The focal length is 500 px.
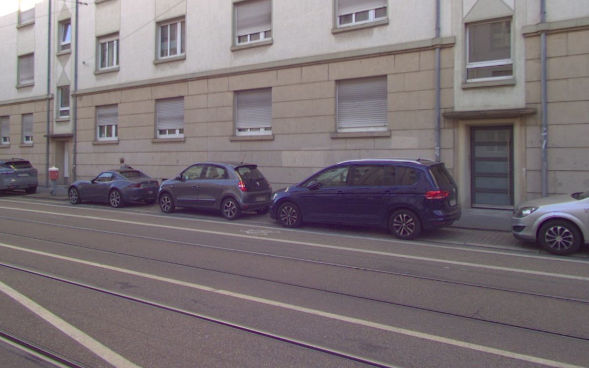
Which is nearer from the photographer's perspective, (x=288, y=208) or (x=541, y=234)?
(x=541, y=234)

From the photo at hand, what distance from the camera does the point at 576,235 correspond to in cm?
934

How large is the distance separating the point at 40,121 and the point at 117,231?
1775 cm

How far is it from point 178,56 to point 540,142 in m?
13.2

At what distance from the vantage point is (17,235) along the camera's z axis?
920 cm

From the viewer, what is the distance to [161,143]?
19805mm

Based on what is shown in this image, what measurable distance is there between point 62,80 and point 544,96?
821 inches

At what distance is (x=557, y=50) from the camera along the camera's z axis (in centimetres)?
1277

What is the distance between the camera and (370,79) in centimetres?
1541

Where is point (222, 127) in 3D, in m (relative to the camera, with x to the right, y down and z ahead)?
(-2.67, -2.04, 18.16)

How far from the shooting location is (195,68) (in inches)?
741

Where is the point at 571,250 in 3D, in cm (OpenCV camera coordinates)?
(474, 108, 939)

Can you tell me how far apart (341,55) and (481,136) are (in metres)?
4.62

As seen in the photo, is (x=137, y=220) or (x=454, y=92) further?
(x=454, y=92)

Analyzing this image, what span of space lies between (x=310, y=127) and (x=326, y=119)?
2.03 feet

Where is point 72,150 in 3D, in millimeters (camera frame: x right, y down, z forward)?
(-10890, -1586, 23145)

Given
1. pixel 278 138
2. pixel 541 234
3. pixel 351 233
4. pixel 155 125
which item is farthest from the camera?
pixel 155 125

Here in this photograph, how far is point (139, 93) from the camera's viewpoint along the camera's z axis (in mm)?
20475

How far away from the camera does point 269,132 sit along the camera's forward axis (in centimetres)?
1738

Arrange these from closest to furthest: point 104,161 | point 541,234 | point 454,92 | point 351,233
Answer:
1. point 541,234
2. point 351,233
3. point 454,92
4. point 104,161

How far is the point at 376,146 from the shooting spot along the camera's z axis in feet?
49.8

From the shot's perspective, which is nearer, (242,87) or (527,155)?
(527,155)

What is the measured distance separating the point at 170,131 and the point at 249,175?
8039 mm
